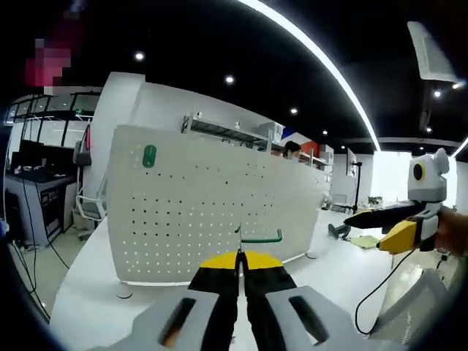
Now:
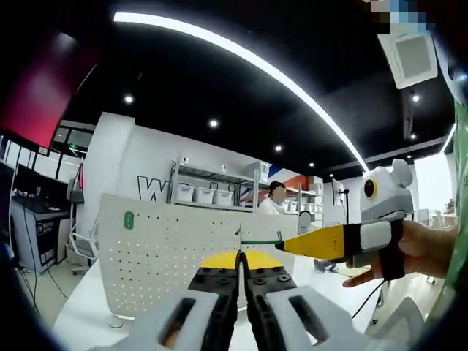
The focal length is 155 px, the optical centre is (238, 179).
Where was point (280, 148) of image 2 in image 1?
[296, 111]
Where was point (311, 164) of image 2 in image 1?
[325, 133]
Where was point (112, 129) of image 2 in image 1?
[122, 87]
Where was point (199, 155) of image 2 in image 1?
[212, 111]
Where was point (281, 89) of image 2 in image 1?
[302, 53]
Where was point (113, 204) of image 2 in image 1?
[131, 137]
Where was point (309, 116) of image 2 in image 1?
[329, 84]
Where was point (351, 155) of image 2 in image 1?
[366, 131]
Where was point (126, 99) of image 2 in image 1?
[137, 56]
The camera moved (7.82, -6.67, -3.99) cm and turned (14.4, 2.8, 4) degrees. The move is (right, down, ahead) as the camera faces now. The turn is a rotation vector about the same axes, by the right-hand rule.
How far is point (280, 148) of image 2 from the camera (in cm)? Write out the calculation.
Match in image 1: (296, 111)
Lens distortion: too large to triangulate
Depth by eye ≈ 379.2 cm
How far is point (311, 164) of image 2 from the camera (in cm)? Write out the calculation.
Match in image 1: (325, 133)
Lens distortion: too large to triangulate
Depth by eye ≈ 459.1 cm
